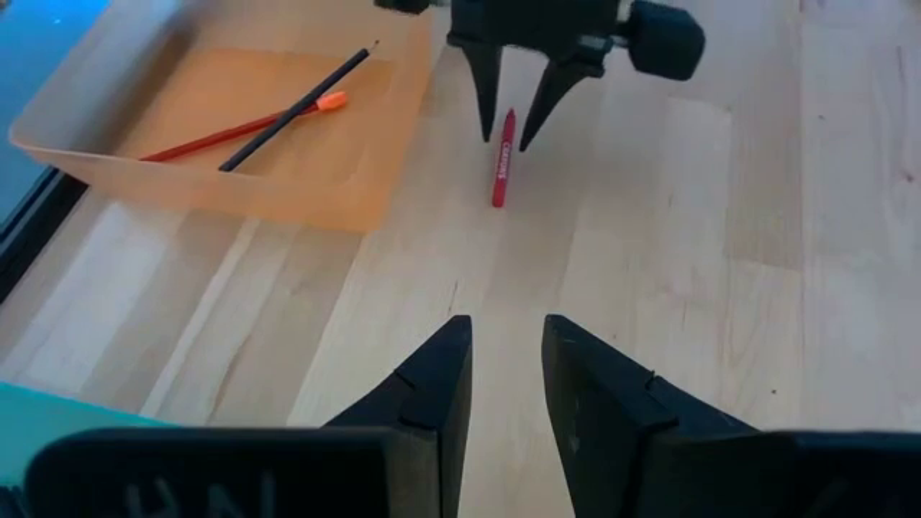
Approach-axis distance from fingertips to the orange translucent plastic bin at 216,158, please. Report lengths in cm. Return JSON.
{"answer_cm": 28}
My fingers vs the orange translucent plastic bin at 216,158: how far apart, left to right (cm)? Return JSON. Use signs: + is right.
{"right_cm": -21}
